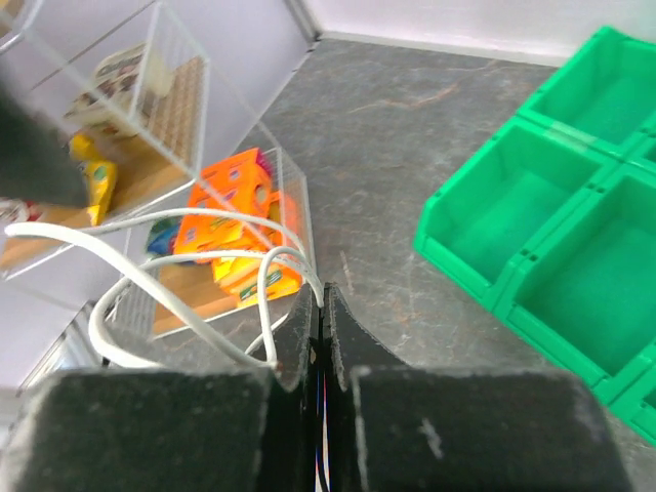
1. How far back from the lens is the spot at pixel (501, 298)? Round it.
16 in
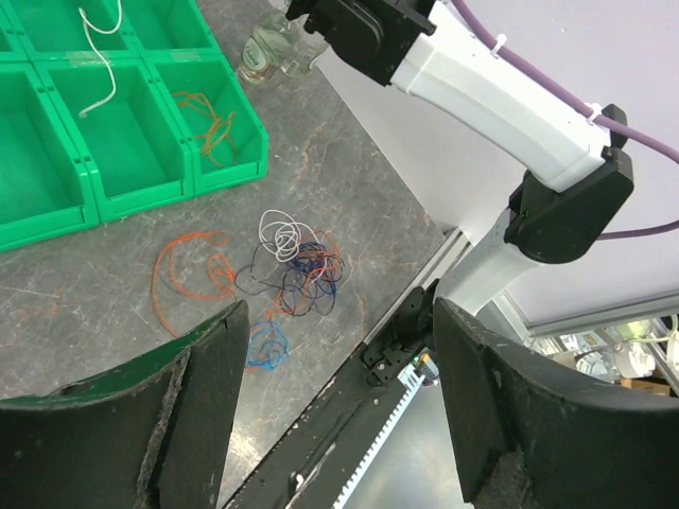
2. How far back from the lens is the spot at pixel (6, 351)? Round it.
17 in
